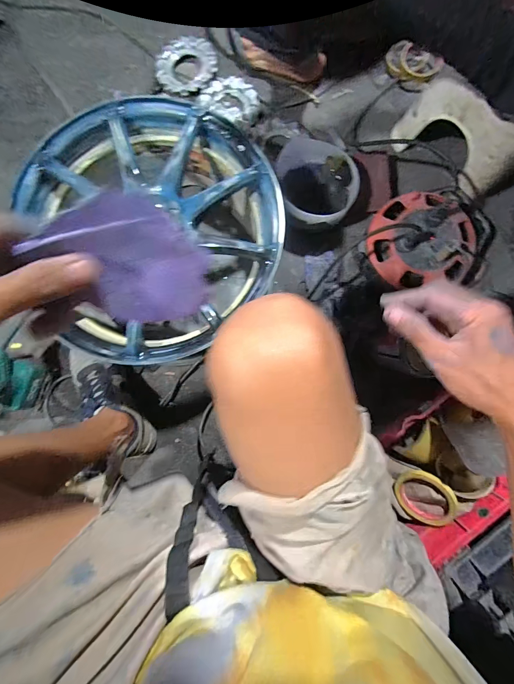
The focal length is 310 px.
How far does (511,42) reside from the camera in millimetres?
367

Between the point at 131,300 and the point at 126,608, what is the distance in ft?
1.00

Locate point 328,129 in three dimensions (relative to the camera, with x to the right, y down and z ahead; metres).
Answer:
(0.157, -0.470, 0.692)

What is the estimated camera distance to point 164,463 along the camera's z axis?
66.6 cm

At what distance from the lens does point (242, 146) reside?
0.50 metres

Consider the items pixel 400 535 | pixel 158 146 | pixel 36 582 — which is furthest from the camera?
pixel 158 146

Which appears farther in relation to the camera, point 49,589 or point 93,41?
point 93,41

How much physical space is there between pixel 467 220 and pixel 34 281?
2.279ft

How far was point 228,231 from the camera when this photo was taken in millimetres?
676

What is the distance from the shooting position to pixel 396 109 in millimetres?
670

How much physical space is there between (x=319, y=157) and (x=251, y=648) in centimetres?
73.9

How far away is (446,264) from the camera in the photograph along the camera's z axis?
1.901 feet

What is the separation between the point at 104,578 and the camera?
12.08 inches

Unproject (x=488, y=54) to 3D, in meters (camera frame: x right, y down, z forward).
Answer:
(0.288, -0.358, 0.390)

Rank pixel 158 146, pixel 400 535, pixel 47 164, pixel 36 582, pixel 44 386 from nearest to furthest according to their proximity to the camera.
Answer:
pixel 36 582 → pixel 400 535 → pixel 47 164 → pixel 158 146 → pixel 44 386

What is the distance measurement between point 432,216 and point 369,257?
0.13m

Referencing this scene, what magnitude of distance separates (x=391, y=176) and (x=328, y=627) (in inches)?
28.51

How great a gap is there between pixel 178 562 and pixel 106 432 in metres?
0.28

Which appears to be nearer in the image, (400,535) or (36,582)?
(36,582)

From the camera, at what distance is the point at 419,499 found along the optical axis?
566mm

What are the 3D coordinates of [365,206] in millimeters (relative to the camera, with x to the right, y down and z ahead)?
(231, -288, 667)

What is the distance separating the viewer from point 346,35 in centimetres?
65.5

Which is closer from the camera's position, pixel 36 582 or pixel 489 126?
pixel 36 582
